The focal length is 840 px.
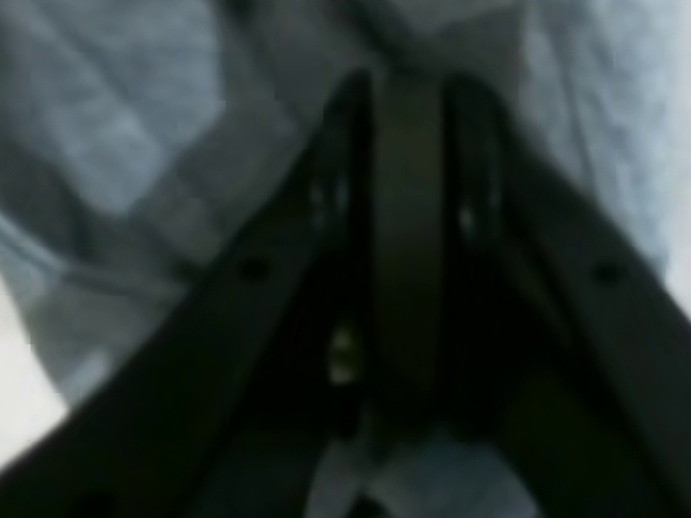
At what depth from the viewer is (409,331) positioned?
0.301 feet

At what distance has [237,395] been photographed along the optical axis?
0.070 metres

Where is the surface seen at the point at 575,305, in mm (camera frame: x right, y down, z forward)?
(21, 4, 76)

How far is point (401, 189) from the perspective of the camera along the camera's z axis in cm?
9.2

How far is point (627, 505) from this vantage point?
2.65 inches

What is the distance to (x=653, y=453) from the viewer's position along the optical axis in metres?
0.062

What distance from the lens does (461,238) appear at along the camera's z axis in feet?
0.299

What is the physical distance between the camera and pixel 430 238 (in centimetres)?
9.0

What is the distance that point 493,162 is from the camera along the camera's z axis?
0.094m

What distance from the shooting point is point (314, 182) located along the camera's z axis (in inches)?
3.77
